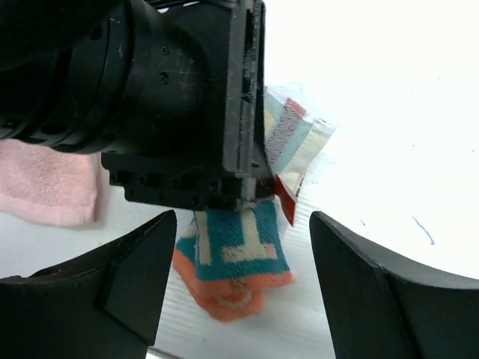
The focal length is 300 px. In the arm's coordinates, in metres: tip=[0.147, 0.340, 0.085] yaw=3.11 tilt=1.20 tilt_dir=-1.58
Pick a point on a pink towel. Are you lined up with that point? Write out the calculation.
Pink towel: at (47, 185)
Spot straight below the gripper: (242, 219)
Gap right in the picture ≈ -0.156 m
Gap up in the picture ≈ 0.041 m
Picture right, in the arm's axes = (cos(yaw), sin(yaw)) = (cos(3.11), sin(3.11)) = (-1.000, 0.032)
Picture up, in the arm's axes = (-sin(yaw), cos(yaw)) = (-0.032, -1.000)
Move = gap right · picture right + gap up · picture up = -0.156 · (-1.000, 0.032) + 0.041 · (-0.032, -1.000) = (0.155, -0.046) m
New position = tip + move = (0.147, 0.340) + (0.155, -0.046) = (0.302, 0.294) m
Distance to move = √(0.155² + (-0.046)²) = 0.162 m
Lined up (within 0.02 m)? 0.162 ≥ 0.02, so no
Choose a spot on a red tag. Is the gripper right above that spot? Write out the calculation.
Red tag: at (283, 192)
Spot straight below the gripper: (242, 219)
Gap right in the picture ≈ 0.023 m
Gap up in the picture ≈ 0.025 m
Picture right, in the arm's axes = (cos(yaw), sin(yaw)) = (cos(3.11), sin(3.11)) = (-1.000, 0.032)
Picture up, in the arm's axes = (-sin(yaw), cos(yaw)) = (-0.032, -1.000)
Move = gap right · picture right + gap up · picture up = 0.023 · (-1.000, 0.032) + 0.025 · (-0.032, -1.000) = (-0.024, -0.024) m
New position = tip + move = (0.147, 0.340) + (-0.024, -0.024) = (0.123, 0.316) m
Distance to move = √((-0.024)² + (-0.024)²) = 0.034 m
Lined up (within 0.02 m)? 0.034 ≥ 0.02, so no
